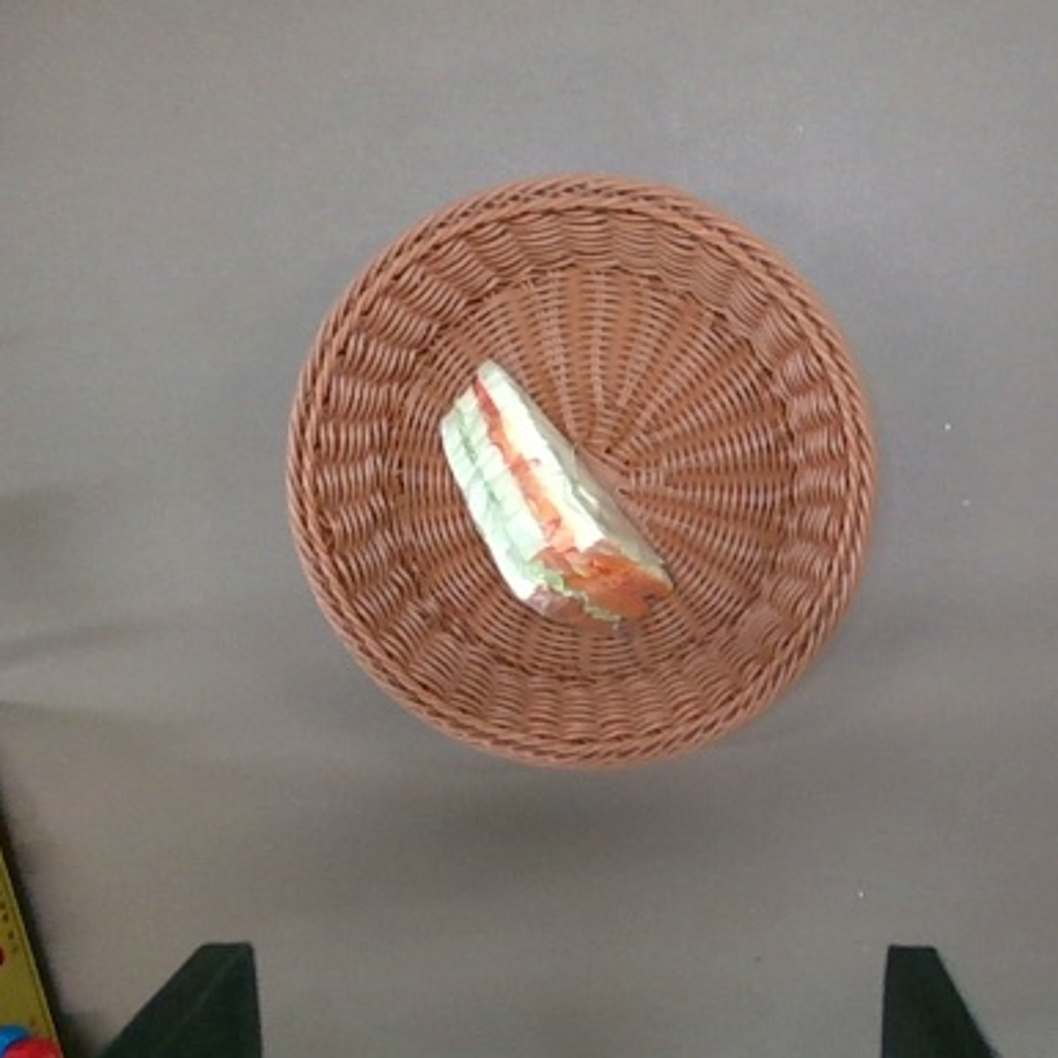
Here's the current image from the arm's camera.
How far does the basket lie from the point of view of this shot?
about 57.0 cm
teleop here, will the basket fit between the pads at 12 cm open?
no
